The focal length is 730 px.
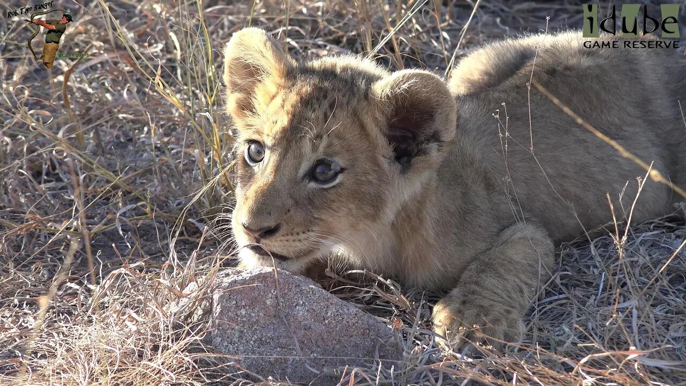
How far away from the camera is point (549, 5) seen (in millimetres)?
6598

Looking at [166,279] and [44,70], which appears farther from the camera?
[44,70]

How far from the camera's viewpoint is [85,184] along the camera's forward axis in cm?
464

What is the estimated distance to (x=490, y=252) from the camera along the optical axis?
3.65 metres

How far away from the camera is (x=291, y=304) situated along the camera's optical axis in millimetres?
3029

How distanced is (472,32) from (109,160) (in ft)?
10.7

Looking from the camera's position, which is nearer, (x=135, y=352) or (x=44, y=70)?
(x=135, y=352)

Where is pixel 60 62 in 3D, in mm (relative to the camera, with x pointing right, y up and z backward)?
(-2260, 1039, -5816)

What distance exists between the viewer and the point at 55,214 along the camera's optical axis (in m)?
4.28

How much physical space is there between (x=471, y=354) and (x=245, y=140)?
146 cm

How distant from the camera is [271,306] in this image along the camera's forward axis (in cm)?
301

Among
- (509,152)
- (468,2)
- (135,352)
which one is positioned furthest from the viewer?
(468,2)

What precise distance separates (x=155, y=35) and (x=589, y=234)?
141 inches

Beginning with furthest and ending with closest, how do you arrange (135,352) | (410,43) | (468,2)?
(468,2) → (410,43) → (135,352)

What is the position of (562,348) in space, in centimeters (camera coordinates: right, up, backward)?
(91, -64, -302)

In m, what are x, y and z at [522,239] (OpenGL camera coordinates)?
(0.92, -0.24, -3.71)

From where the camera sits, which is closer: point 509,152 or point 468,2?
point 509,152

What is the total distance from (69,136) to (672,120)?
380 centimetres

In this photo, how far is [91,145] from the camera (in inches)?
192

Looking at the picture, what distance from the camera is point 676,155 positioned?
4.52m

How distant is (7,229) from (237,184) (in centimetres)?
157

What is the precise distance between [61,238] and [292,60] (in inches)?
67.2

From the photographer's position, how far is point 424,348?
315 centimetres
